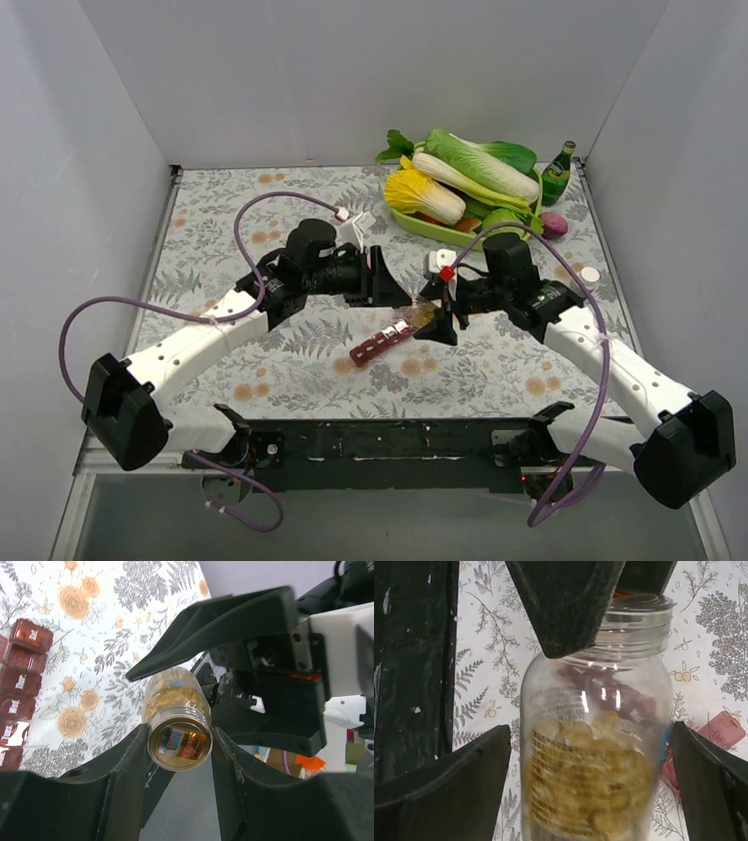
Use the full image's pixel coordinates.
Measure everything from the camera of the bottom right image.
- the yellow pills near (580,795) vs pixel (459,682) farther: pixel (459,682)
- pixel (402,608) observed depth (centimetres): 39
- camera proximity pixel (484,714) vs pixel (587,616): pixel (587,616)
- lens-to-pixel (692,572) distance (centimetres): 36
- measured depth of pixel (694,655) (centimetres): 34
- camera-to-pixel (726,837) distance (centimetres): 9
